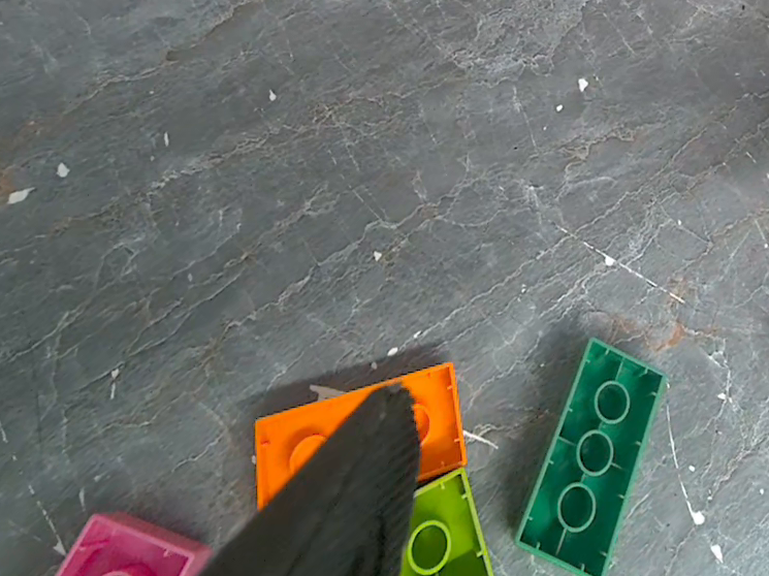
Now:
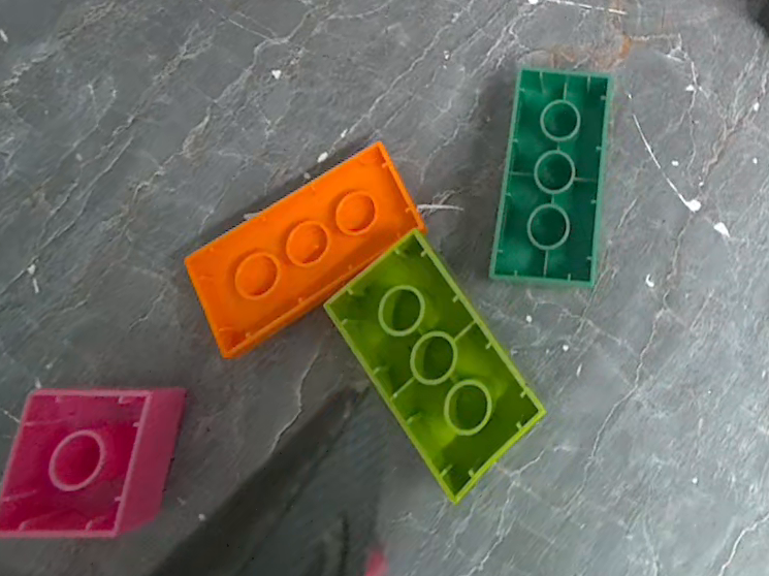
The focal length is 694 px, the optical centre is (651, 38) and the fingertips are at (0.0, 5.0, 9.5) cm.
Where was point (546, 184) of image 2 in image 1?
[585, 462]
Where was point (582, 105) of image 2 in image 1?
[633, 393]
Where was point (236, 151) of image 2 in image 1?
[322, 319]
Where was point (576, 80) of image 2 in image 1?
[634, 366]
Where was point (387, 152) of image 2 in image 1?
[454, 372]
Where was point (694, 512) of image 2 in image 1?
out of view
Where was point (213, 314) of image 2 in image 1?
[262, 483]
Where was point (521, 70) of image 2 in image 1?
[588, 335]
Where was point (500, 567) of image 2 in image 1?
out of view
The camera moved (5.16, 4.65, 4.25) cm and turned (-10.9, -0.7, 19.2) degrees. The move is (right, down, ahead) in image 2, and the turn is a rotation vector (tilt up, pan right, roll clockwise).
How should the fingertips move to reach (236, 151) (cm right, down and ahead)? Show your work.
Same point in image 1: (322, 319)
Lens distortion: small
Without the rotation = (322, 319) rotated by (10.9, 0.7, -19.2) degrees = (435, 258)
Disparity in x = 435 - 236 = 199 px
Pixels from centre = 435 - 651 = -216 px
Depth = (focal length × move right - pixels from centre × move ahead) / disparity = (694 × 5.16 - (-216) × 4.25) / 199 = (3581.04 - (-918)) / 199 = 4499.04 / 199 = 22.6 cm
Right of the camera ≈ -13.5 cm
Down from the camera ≈ 3.5 cm
From the fingertips = (right, down, depth) - fingertips = (-13.5, 3.5, 22.6) - (0.0, 5.0, 9.5) = (-13.5, -1.5, 13.1) cm
If I closed now, would that point be between the fingertips? no
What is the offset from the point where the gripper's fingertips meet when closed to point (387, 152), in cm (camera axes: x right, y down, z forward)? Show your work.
Same point in image 1: (454, 372)
Lens distortion: small
Without the rotation = (454, 372) rotated by (10.9, 0.7, -19.2) degrees = (568, 263)
Disparity in x = 568 - 387 = 181 px
Pixels from centre = 568 - 651 = -83 px
Depth = (focal length × move right - pixels from centre × move ahead) / disparity = (694 × 5.16 - (-83) × 4.25) / 181 = (3581.04 - (-352.75)) / 181 = 3933.79 / 181 = 21.7 cm
Right of the camera ≈ -8.3 cm
Down from the camera ≈ 3.3 cm
From the fingertips = (right, down, depth) - fingertips = (-8.3, 3.3, 21.7) - (0.0, 5.0, 9.5) = (-8.3, -1.7, 12.2) cm
If I closed now, would that point be between the fingertips? no
